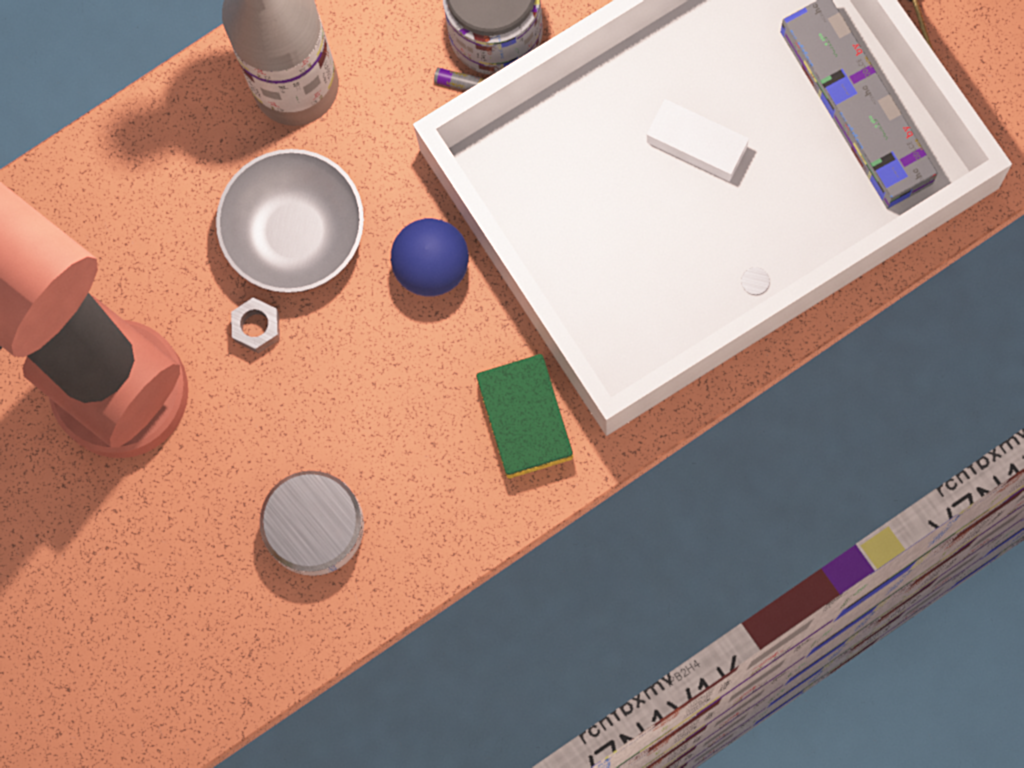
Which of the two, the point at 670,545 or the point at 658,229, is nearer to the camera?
the point at 658,229

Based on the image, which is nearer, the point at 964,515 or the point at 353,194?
the point at 964,515

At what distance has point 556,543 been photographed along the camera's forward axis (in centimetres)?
300.6

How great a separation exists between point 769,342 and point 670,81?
24.6 centimetres

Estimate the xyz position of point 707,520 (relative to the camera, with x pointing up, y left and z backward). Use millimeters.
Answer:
(-157, -224, -3005)

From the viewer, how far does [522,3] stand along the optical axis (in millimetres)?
2178

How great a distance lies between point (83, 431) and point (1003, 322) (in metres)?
1.26

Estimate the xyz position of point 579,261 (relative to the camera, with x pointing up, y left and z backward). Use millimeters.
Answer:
(105, -58, -2245)

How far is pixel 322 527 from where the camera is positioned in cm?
217.5

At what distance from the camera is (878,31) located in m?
2.26

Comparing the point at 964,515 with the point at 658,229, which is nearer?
the point at 964,515

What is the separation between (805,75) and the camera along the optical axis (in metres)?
2.27

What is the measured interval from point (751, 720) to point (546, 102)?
0.74 metres

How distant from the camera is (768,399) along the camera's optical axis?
3031mm

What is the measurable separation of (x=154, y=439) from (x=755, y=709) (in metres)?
0.64

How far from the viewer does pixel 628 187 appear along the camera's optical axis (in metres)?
2.26

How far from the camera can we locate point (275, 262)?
88.72 inches

